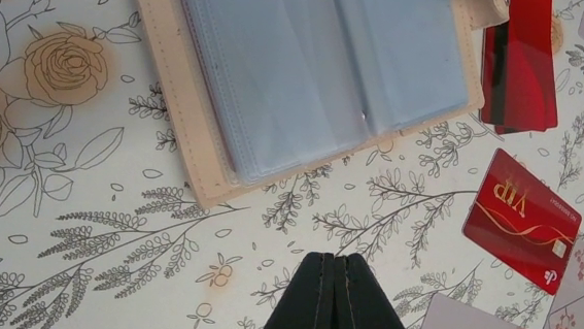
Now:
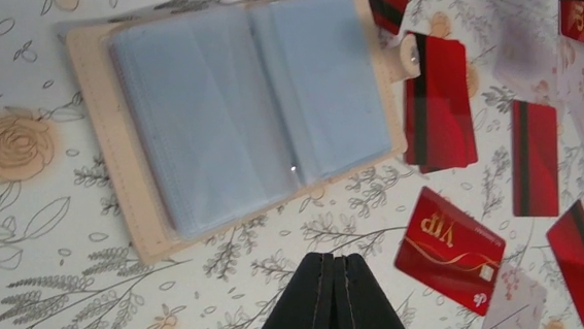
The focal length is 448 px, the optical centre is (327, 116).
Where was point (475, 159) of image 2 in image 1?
[554, 123]
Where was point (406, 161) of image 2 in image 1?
[481, 119]
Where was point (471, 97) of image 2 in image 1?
[554, 54]
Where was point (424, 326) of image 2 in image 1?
[490, 300]
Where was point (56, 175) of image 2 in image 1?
[109, 102]
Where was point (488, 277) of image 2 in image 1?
[561, 254]
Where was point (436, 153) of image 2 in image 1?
[513, 112]
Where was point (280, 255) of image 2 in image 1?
[343, 210]
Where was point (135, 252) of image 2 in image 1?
[191, 193]
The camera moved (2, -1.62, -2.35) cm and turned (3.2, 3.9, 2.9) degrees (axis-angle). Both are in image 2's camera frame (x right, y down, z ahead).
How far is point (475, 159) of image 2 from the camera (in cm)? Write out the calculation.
Match in image 1: (554, 123)
Lens distortion: small
Corrected for the turn = (554, 123) rotated by (-3.2, -3.9, -2.9) degrees = (518, 137)
Parallax in x = 518 - 475 = 43 px
Pixels from centre = 518 - 327 = 191 px
Depth = (focal length * move right - pixels from centre * move ahead) / parallax = (448 * 2 - 191 * (-2.35)) / 43 = (896 - (-448.85)) / 43 = 1344.85 / 43 = 31.3 cm
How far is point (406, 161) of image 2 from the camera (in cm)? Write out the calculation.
Match in image 1: (481, 119)
Lens distortion: small
Corrected for the turn = (481, 119) rotated by (-3.2, -3.9, -2.9) degrees = (448, 137)
Parallax in x = 448 - 406 = 42 px
Pixels from centre = 448 - 327 = 121 px
Depth = (focal length * move right - pixels from centre * move ahead) / parallax = (448 * 2 - 121 * (-2.35)) / 42 = (896 - (-284.35)) / 42 = 1180.35 / 42 = 28.1 cm
